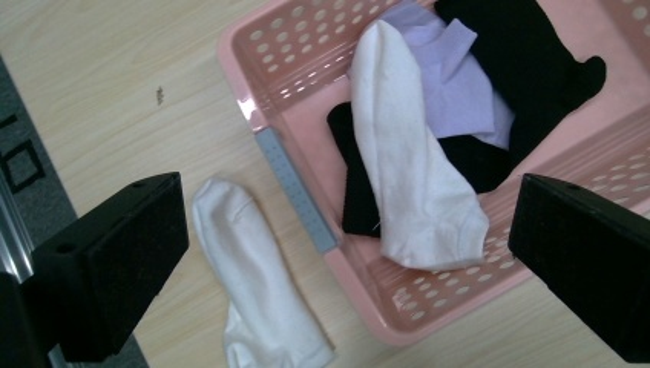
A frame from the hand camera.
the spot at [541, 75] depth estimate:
25.4 centimetres.
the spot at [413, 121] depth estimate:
23.1 centimetres.
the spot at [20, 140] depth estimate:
96.6 centimetres.
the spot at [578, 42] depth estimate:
27.0 centimetres.
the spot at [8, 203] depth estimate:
95.1 centimetres.
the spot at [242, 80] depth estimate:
19.7 centimetres.
